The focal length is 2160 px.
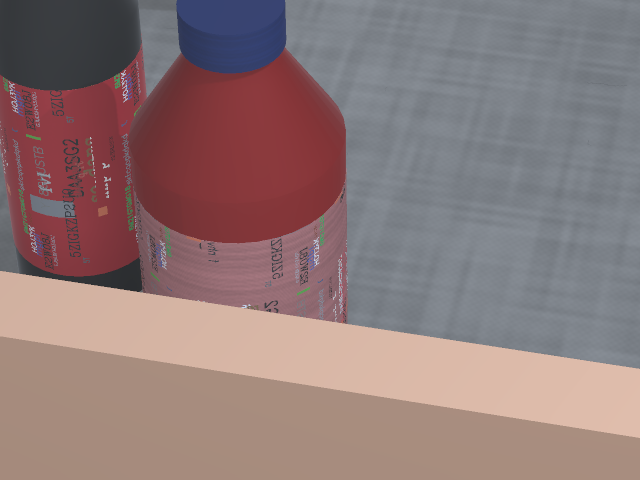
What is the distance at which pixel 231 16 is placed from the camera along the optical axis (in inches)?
23.22

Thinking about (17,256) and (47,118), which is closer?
(47,118)

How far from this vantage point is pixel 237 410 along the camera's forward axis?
1.541ft

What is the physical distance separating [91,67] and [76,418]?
7.79 inches

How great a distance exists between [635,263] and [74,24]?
0.21 metres

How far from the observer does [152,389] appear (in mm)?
472

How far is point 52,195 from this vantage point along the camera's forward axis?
2.264ft

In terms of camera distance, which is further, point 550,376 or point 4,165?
point 4,165

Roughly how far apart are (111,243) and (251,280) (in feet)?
0.32

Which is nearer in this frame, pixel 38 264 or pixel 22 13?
pixel 22 13

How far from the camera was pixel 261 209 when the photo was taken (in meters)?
0.60

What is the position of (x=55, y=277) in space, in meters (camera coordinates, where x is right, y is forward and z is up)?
(-0.087, 0.715, -0.012)

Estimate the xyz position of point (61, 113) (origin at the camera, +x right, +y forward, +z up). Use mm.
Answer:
(-80, 667, 39)

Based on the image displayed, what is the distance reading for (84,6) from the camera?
0.65 m

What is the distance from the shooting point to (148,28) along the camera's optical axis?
840 mm

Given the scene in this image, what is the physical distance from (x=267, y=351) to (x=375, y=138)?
1.076ft

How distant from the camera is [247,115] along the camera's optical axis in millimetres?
598
